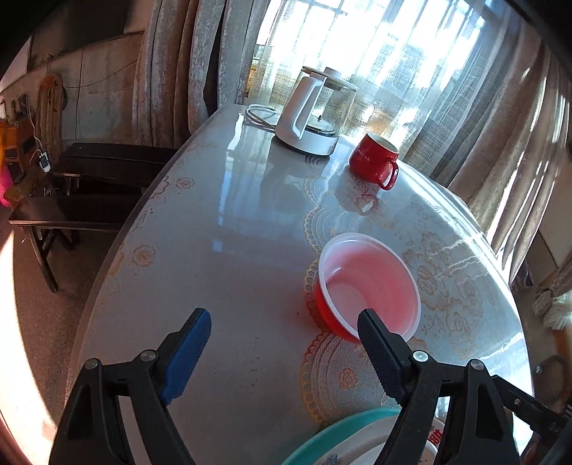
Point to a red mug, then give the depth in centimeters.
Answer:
(376,161), 37.3 centimeters

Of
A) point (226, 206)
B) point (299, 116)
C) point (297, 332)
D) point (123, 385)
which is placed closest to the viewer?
point (123, 385)

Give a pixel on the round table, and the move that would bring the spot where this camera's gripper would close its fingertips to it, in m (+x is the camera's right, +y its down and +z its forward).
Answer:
[231, 251], offset (-0.054, -0.033, 0.093)

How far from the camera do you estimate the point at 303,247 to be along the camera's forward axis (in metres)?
0.255

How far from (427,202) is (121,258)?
0.647 m

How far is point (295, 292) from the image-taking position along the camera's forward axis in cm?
21.6

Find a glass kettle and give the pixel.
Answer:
(315, 115)

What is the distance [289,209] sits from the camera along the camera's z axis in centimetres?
29.0

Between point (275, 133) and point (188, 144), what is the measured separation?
0.178 meters

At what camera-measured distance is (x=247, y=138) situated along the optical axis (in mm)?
383

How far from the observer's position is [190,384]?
0.137 metres

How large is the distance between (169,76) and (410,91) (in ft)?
3.144

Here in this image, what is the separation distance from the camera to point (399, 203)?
1.363ft

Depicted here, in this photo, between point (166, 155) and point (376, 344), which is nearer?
point (376, 344)

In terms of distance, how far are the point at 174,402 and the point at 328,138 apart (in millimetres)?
448

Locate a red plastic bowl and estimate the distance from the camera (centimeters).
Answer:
[368,285], 22.9 centimeters

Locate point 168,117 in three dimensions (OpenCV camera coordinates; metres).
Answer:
(-0.489, -0.558, 0.710)

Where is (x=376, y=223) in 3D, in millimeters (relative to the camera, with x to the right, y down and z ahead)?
(151, -42, 336)

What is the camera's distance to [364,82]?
64.4 cm

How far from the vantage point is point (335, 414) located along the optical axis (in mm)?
150

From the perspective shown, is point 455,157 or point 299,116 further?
point 455,157
